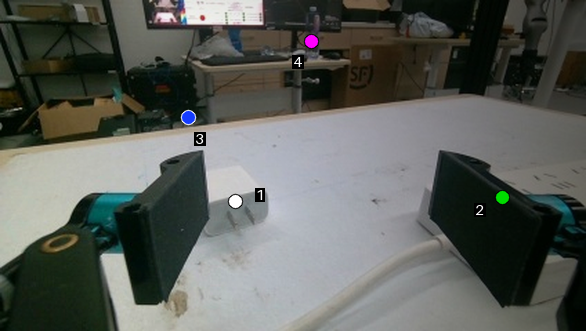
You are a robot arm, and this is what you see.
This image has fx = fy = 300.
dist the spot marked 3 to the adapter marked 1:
107 in
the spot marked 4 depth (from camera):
71 in
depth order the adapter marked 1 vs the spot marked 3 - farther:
The spot marked 3
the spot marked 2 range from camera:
3 in
